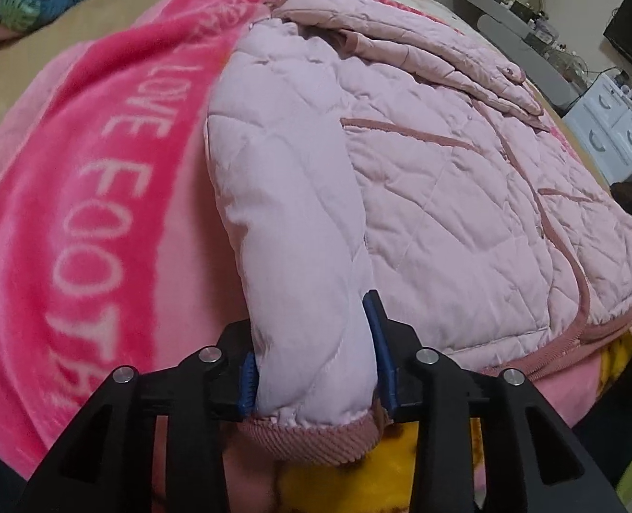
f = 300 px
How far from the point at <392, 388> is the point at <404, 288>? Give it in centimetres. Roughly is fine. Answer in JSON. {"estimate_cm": 7}
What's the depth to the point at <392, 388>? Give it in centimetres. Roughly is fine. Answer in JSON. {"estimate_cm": 7}
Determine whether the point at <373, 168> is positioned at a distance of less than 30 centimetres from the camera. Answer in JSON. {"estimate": true}
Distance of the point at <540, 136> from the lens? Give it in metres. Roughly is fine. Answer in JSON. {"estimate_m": 0.34}
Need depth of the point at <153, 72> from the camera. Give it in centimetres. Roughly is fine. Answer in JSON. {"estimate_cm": 20}
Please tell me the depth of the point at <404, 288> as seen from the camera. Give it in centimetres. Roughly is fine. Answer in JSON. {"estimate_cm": 13}
